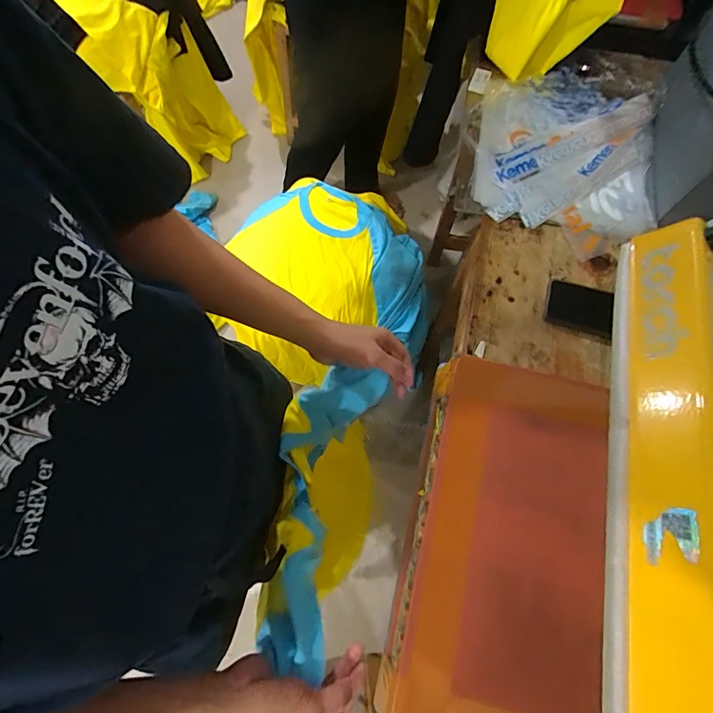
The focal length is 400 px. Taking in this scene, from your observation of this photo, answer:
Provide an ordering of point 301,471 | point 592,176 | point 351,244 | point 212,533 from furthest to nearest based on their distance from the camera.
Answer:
point 351,244 → point 592,176 → point 301,471 → point 212,533

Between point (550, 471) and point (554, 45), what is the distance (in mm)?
799

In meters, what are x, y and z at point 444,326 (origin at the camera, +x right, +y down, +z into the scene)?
(0.269, -0.090, 1.224)

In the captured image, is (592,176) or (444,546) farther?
(592,176)

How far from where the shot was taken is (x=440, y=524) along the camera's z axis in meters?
0.413

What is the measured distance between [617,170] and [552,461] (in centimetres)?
57.7

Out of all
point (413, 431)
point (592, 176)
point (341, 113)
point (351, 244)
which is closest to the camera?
point (592, 176)

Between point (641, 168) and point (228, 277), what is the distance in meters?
0.752

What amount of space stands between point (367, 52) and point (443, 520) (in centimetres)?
131.0

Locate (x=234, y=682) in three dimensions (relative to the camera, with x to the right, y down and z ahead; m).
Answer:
(-0.102, 0.272, 0.335)

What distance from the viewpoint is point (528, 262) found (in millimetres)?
665

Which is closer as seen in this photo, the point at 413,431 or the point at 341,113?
the point at 413,431

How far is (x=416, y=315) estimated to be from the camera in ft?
3.081

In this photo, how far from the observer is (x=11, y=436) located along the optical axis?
0.177m

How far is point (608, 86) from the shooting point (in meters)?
0.756

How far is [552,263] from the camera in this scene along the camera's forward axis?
666 millimetres

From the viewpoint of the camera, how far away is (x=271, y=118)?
5.762 ft

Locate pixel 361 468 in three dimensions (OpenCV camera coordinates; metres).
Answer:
(0.011, 0.264, 0.942)

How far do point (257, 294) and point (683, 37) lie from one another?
2.954 ft

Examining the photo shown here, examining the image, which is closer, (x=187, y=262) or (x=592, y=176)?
(x=187, y=262)

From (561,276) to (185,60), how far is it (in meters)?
1.599

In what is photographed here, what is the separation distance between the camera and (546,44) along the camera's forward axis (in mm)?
747

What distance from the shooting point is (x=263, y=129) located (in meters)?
1.843
